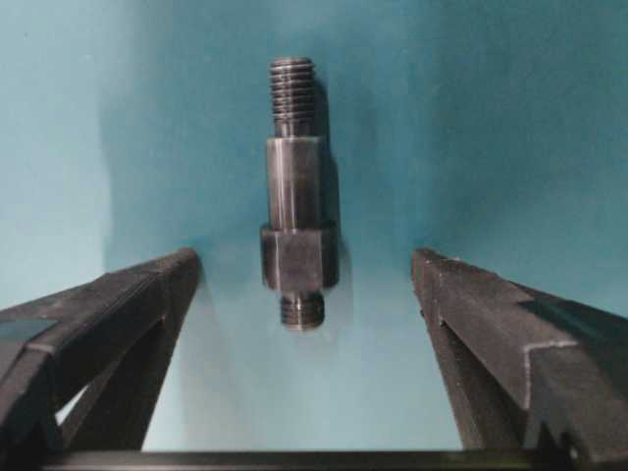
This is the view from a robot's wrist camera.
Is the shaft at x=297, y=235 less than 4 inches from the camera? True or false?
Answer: false
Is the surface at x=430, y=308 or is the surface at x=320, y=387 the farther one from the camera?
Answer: the surface at x=320, y=387
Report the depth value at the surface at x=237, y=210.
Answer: 6.5 inches
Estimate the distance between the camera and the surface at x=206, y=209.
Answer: 6.5 inches
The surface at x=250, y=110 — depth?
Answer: 6.2 inches
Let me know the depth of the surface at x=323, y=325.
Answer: 6.8 inches
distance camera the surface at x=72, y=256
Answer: 6.6 inches
